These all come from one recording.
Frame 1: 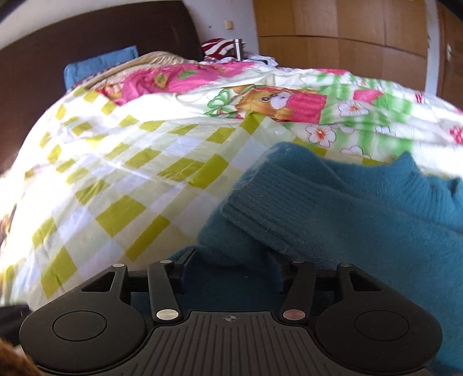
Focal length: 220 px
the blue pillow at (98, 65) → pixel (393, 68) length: 206cm
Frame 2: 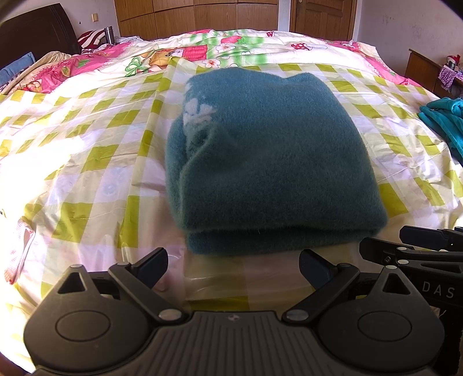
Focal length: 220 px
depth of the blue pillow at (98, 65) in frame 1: 66cm
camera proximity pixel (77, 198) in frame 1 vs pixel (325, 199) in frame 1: pixel (325, 199) in frame 1
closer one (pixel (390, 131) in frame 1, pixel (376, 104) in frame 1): pixel (390, 131) in frame 1
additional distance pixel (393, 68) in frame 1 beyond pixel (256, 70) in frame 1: 33cm
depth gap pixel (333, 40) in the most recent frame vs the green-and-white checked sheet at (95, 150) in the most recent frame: 177cm
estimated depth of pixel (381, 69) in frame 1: 124cm
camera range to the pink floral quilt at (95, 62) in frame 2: 69cm
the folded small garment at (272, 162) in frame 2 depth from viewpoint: 15cm
